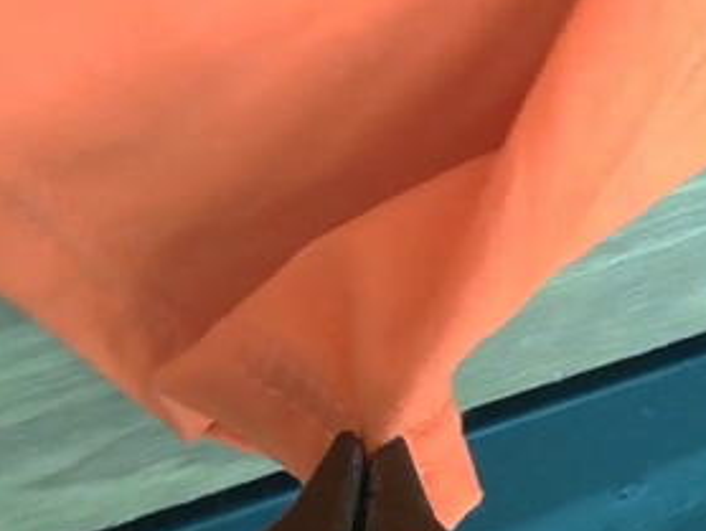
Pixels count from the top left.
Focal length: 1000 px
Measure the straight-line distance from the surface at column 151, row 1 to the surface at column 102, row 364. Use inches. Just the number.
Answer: 2.6
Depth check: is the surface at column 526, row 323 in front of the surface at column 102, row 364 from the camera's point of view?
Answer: no
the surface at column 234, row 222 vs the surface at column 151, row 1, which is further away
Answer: surface at column 234, row 222
